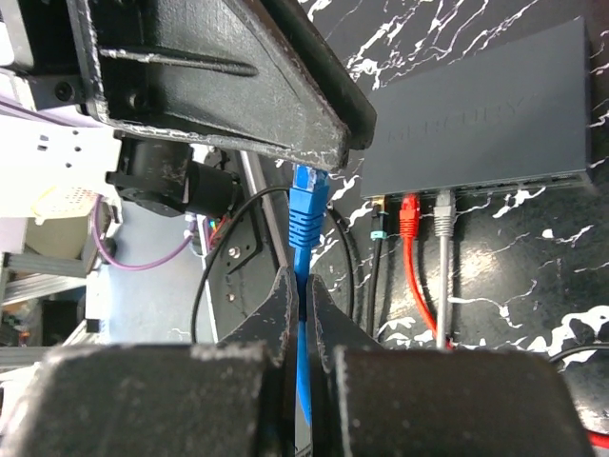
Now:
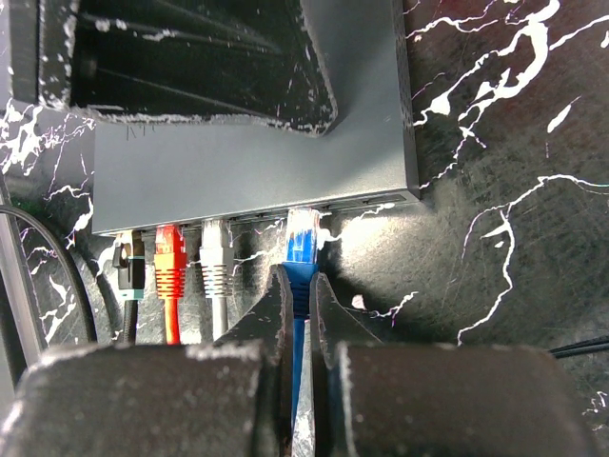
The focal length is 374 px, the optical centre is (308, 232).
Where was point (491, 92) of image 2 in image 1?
out of view
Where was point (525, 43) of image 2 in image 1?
out of view
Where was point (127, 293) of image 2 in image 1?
[377, 233]
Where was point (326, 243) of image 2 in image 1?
[525, 199]
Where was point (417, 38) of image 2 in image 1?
[599, 72]
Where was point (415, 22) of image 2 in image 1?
[598, 62]
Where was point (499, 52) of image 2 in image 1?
out of view
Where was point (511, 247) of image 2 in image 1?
out of view
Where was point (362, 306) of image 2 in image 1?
[550, 235]
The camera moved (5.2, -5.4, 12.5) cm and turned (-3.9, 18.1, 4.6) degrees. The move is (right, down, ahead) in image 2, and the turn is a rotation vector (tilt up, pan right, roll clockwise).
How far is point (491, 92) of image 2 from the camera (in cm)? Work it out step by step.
Match in image 1: out of view, so can't triangulate
Depth by eye ≈ 13.4 cm
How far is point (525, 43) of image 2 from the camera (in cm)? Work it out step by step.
Match in image 1: out of view, so can't triangulate
Depth by eye ≈ 13.0 cm
